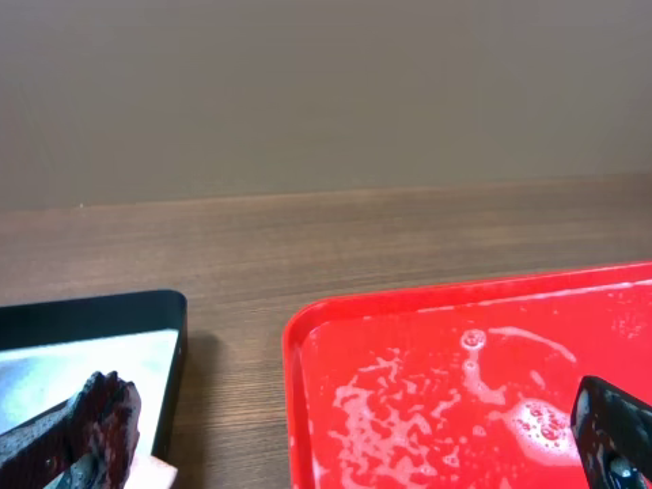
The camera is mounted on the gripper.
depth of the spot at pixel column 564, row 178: 63 centimetres
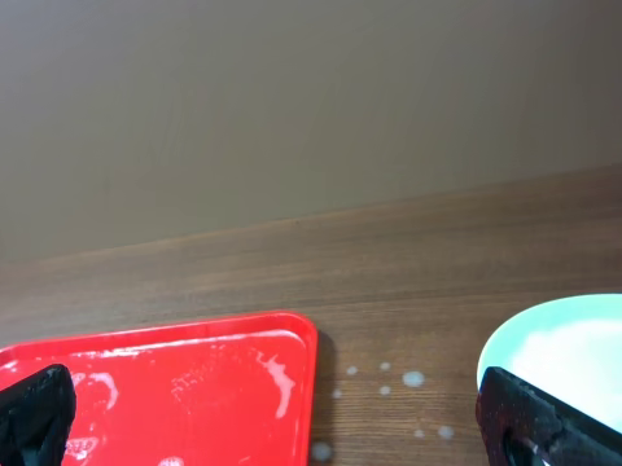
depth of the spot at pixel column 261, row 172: 62 centimetres
